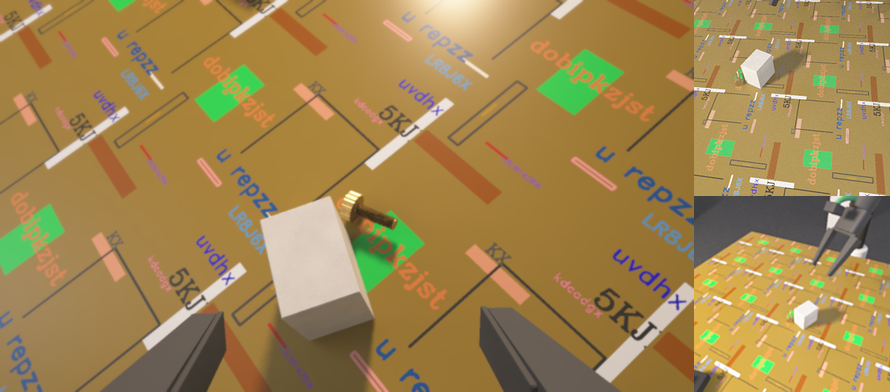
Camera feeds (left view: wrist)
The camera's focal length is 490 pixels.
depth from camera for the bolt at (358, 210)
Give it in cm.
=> The depth is 31.0 cm.
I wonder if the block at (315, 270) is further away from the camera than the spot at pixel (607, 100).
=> no
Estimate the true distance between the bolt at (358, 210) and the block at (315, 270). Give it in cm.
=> Roughly 7.0 cm.
